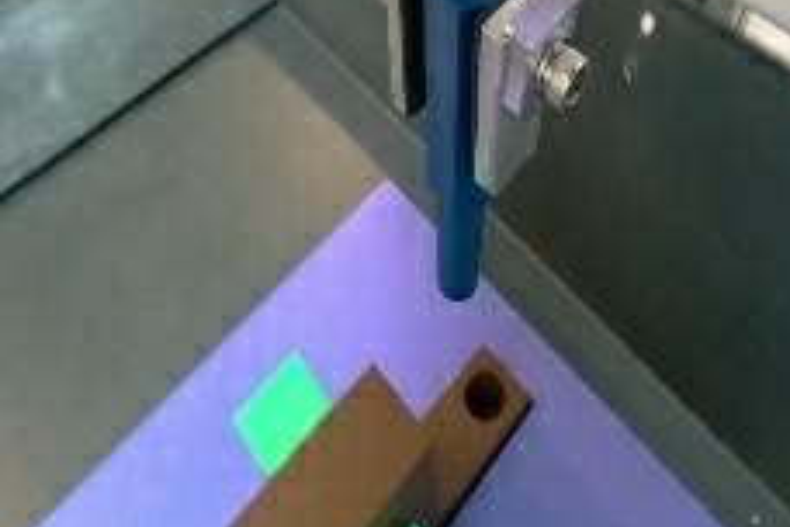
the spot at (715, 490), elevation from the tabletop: 0.0 cm.
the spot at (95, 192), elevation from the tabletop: 0.0 cm.
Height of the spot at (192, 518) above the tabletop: 5.4 cm.
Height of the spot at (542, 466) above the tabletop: 5.4 cm.
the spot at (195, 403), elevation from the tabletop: 5.4 cm.
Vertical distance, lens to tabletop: 30.1 cm.
